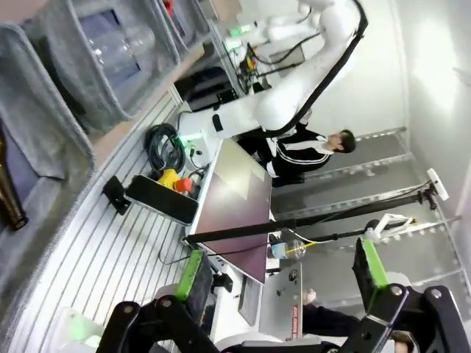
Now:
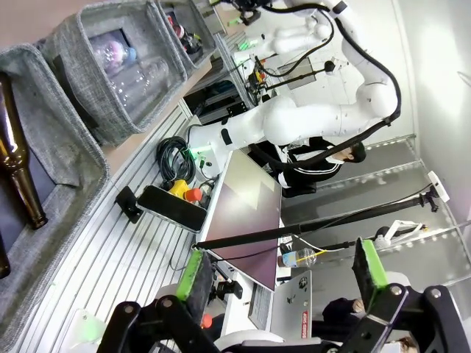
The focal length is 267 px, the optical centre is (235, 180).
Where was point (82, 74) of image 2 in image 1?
[69, 56]
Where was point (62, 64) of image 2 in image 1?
[47, 45]
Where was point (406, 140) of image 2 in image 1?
[396, 133]
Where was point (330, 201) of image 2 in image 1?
[318, 191]
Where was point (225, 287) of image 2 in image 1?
[215, 280]
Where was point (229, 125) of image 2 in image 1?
[221, 111]
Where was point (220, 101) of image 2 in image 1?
[210, 87]
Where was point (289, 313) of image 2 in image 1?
[278, 306]
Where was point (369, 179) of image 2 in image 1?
[358, 170]
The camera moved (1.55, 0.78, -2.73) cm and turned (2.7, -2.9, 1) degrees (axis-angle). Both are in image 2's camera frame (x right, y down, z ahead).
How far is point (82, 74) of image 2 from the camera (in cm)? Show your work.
Match in image 1: (69, 56)
Lens distortion: too large to triangulate
Depth ≈ 30.9 cm
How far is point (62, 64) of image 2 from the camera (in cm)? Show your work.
Match in image 1: (47, 45)
Lens distortion: too large to triangulate
Depth ≈ 29.8 cm
